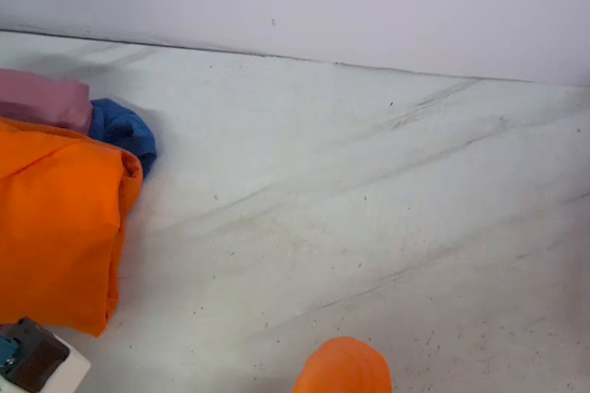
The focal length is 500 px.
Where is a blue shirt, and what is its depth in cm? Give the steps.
Location: (127, 130)
Edges: (92, 110), (157, 156)
Size in the image = √((157 − 92)² + (156 − 110)²) = 80 px
Real size ≈ 8.8 cm
Depth = focal length × real size / size in the image = 500 × 8.8 / 80 = 55.0 cm
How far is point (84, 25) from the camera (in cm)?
62.6
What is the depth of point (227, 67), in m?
0.587
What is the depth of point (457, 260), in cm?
44.9
